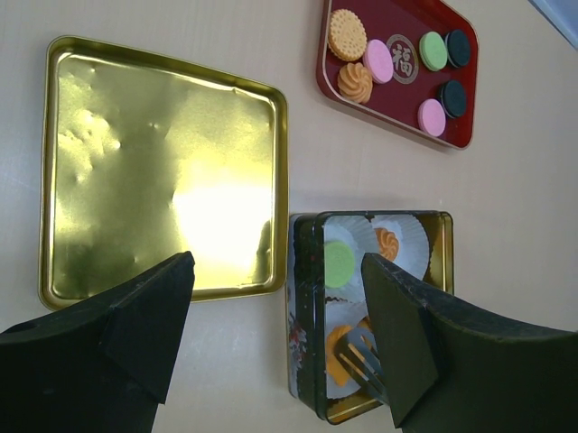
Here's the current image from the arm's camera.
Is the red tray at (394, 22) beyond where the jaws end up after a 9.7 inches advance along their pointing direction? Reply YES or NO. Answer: YES
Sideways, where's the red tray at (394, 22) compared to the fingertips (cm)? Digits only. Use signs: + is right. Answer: +12.0
